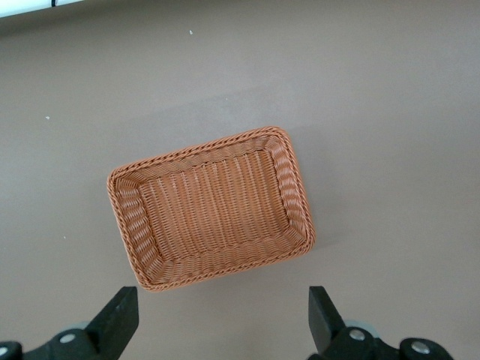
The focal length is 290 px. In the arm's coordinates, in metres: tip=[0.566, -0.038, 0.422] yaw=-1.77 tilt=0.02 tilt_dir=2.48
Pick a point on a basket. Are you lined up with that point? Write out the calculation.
Basket: at (289, 187)
Where the gripper would land: (239, 191)
Offset right in the image ≈ 0.095 m
Offset up in the image ≈ 0.012 m
Image right, in the arm's axes = (cos(yaw), sin(yaw)) = (cos(-1.77), sin(-1.77)) = (-0.198, -0.980)
Image up, in the arm's axes = (-sin(yaw), cos(yaw)) = (0.980, -0.198)
Move = offset right · image right + offset up · image up = 0.095 · (-0.198, -0.980) + 0.012 · (0.980, -0.198) = (-0.007, -0.095) m
New position = tip + move = (0.566, -0.038) + (-0.007, -0.095) = (0.559, -0.133) m
Distance to move = √((-0.007)² + (-0.095)²) = 0.095 m
Lined up (within 0.02 m)? 0.095 ≥ 0.02, so no
